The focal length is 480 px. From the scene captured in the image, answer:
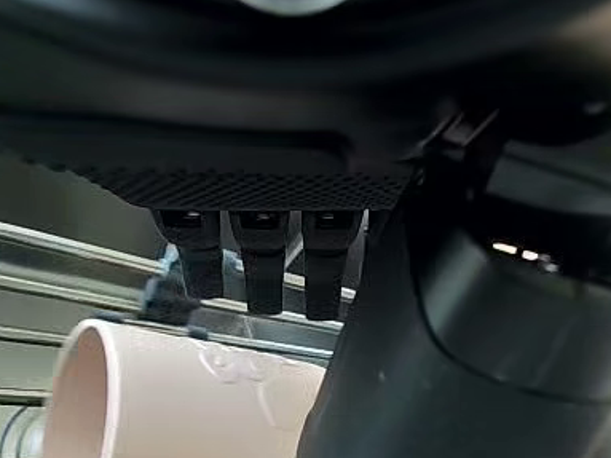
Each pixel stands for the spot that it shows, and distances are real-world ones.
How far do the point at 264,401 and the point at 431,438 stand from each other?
0.160 m

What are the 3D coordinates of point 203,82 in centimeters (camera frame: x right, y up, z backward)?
(-1.0, 1.4, -4.9)

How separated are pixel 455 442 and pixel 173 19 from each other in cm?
5.6

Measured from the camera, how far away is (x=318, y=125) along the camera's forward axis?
56 mm

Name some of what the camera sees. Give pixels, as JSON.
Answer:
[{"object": "pale pink cup", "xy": [173, 426]}]

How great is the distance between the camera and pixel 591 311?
0.051 metres

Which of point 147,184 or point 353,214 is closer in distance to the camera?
point 147,184

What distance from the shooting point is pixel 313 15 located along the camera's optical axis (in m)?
0.046

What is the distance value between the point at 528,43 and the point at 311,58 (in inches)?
0.78

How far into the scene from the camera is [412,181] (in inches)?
2.70

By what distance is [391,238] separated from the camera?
0.065 m

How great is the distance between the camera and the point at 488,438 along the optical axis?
2.25 inches

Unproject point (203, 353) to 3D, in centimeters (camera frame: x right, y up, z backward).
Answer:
(-4.5, -5.5, -20.6)

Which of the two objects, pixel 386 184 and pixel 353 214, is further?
pixel 353 214

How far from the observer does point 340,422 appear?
0.224ft

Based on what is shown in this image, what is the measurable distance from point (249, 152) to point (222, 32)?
0.017 metres

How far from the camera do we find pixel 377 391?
0.063m
